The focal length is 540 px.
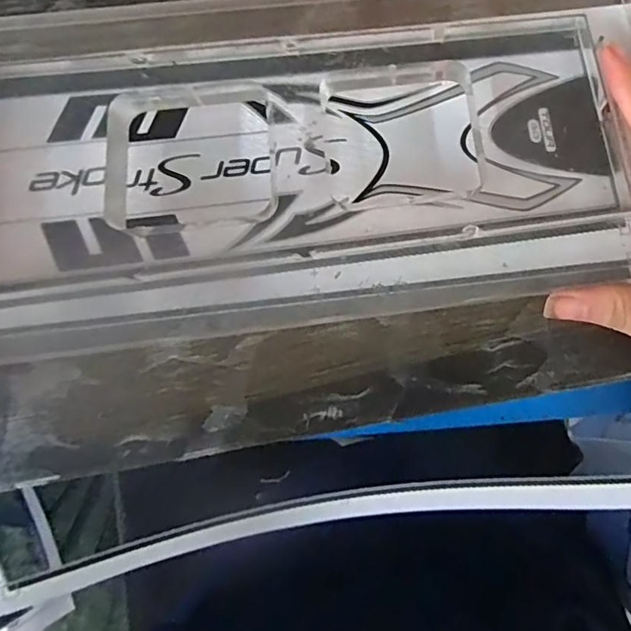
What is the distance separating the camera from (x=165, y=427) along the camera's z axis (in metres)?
0.243

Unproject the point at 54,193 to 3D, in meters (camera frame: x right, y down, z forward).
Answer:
(-0.107, -0.055, 0.246)

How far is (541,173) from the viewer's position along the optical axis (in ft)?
0.714

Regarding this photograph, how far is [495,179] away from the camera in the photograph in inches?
8.58

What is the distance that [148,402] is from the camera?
0.803ft

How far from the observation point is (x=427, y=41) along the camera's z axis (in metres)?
0.221

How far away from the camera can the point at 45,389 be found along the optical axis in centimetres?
25.1

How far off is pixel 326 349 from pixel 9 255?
134 millimetres

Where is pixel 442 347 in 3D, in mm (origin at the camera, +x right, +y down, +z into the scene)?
(55, 12, 227)

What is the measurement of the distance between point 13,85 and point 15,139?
0.078 feet

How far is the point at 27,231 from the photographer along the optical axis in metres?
0.246

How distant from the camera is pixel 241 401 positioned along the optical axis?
238 mm

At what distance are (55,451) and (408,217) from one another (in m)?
0.167

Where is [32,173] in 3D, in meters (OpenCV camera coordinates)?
(-0.117, -0.064, 0.249)

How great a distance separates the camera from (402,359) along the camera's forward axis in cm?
22.9

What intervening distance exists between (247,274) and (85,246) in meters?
0.068

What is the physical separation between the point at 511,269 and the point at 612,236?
0.047 meters

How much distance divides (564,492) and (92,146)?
0.263 meters
